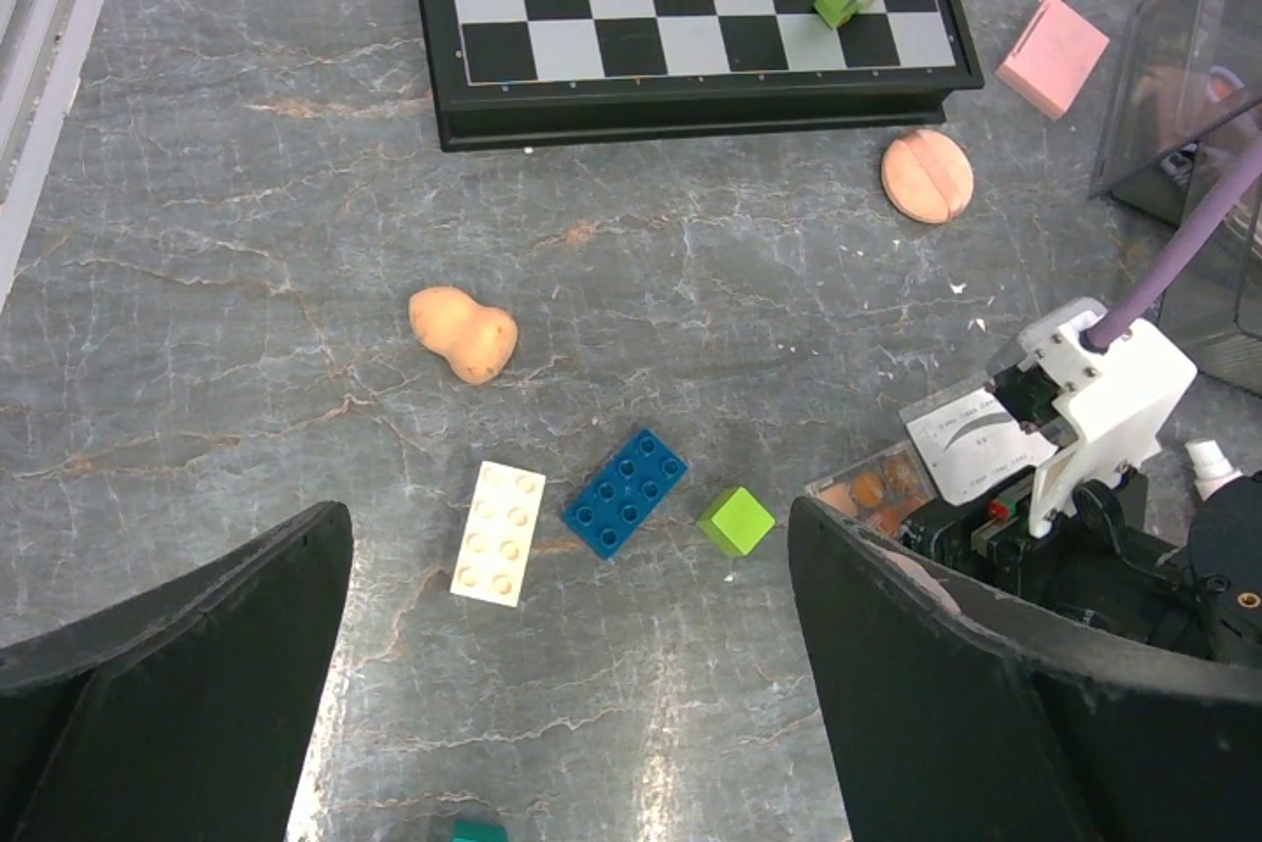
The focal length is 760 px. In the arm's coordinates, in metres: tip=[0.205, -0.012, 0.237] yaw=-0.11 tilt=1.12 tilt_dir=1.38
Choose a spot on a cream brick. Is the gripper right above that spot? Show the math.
Cream brick: at (498, 532)
Spot straight below the gripper: (495, 567)
Offset right in the picture ≈ 0.001 m
Offset up in the picture ≈ 0.016 m
Picture right, in the arm's axes = (cos(yaw), sin(yaw)) = (cos(-0.11), sin(-0.11)) = (0.994, -0.110)
Picture up, in the arm's axes = (-sin(yaw), cos(yaw)) = (0.110, 0.994)
Move = offset right · picture right + offset up · picture up = 0.001 · (0.994, -0.110) + 0.016 · (0.110, 0.994) = (0.003, 0.016) m
Target = tip + move = (0.205, -0.012) + (0.003, 0.016) = (0.208, 0.004) m
Distance to move = √(0.003² + 0.016²) = 0.016 m
Lined up (within 0.02 m)? 0.016 < 0.02, so yes
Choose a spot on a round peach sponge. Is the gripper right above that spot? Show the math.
Round peach sponge: at (928, 176)
Spot straight below the gripper: (495, 567)
Offset right in the picture ≈ 0.254 m
Offset up in the picture ≈ 0.229 m
Picture right, in the arm's axes = (cos(yaw), sin(yaw)) = (cos(-0.11), sin(-0.11)) = (0.994, -0.110)
Picture up, in the arm's axes = (-sin(yaw), cos(yaw)) = (0.110, 0.994)
Move = offset right · picture right + offset up · picture up = 0.254 · (0.994, -0.110) + 0.229 · (0.110, 0.994) = (0.278, 0.200) m
Target = tip + move = (0.205, -0.012) + (0.278, 0.200) = (0.483, 0.188) m
Distance to move = √(0.278² + 0.200²) = 0.342 m
Lined up (within 0.02 m)? 0.342 ≥ 0.02, so no
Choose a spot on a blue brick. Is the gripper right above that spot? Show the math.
Blue brick: at (626, 493)
Spot straight below the gripper: (495, 567)
Offset right in the picture ≈ 0.065 m
Offset up in the picture ≈ 0.036 m
Picture right, in the arm's axes = (cos(yaw), sin(yaw)) = (cos(-0.11), sin(-0.11)) = (0.994, -0.110)
Picture up, in the arm's axes = (-sin(yaw), cos(yaw)) = (0.110, 0.994)
Move = offset right · picture right + offset up · picture up = 0.065 · (0.994, -0.110) + 0.036 · (0.110, 0.994) = (0.069, 0.029) m
Target = tip + move = (0.205, -0.012) + (0.069, 0.029) = (0.274, 0.017) m
Distance to move = √(0.069² + 0.029²) = 0.075 m
Lined up (within 0.02 m)? 0.075 ≥ 0.02, so no
